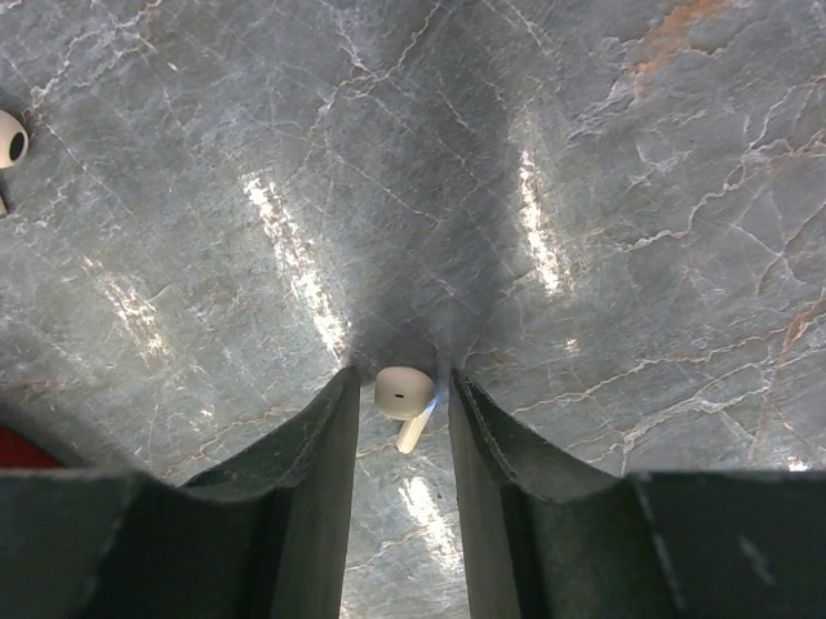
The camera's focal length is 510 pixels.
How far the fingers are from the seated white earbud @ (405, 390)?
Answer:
0.3 centimetres
